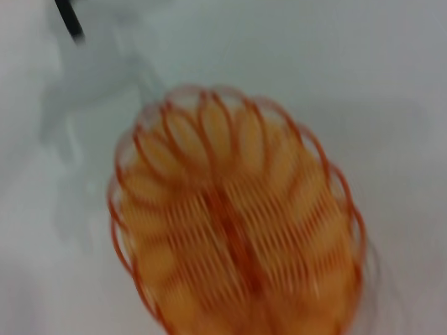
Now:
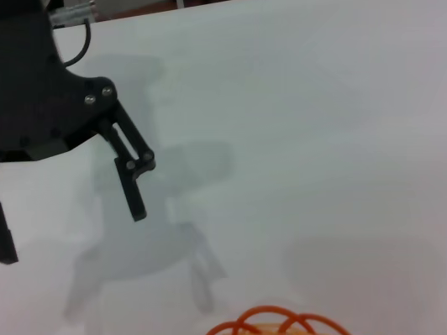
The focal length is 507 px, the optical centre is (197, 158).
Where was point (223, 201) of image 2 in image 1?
[160, 30]
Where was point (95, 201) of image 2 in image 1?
[47, 43]
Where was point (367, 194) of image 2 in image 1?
[284, 8]
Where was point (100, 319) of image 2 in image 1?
[65, 133]
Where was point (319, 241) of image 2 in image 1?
[242, 52]
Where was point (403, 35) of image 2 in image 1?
out of view
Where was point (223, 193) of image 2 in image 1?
[159, 23]
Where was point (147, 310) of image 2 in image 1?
[103, 121]
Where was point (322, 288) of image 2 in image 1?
[244, 87]
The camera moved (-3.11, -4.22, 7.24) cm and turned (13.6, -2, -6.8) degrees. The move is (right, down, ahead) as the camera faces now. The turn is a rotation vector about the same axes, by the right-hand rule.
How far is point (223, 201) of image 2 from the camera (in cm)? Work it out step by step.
Same point in image 1: (160, 30)
Lens distortion: small
Without the rotation = (160, 30) rotated by (-13.6, 2, 6.8) degrees = (187, 151)
Shift in y = 151 - 201 = -50 px
Pixels from centre = 151 - 158 = -7 px
Depth = (focal length × move down - pixels from centre × move ahead) / shift = (507 × (-4.22) - (-7) × 7.24) / (-50) = (-2139.54 - (-50.68)) / (-50) = -2088.86 / (-50) = 41.8 cm
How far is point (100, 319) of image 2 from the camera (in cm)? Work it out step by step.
Same point in image 1: (65, 133)
Lens distortion: small
Without the rotation = (65, 133) rotated by (-13.6, 2, 6.8) degrees = (79, 239)
Shift in y = 239 - 319 = -80 px
Pixels from centre = 239 - 158 = 81 px
Depth = (focal length × move down - pixels from centre × move ahead) / shift = (507 × (-4.22) - 81 × 7.24) / (-80) = (-2139.54 - 586.44) / (-80) = -2725.98 / (-80) = 34.1 cm
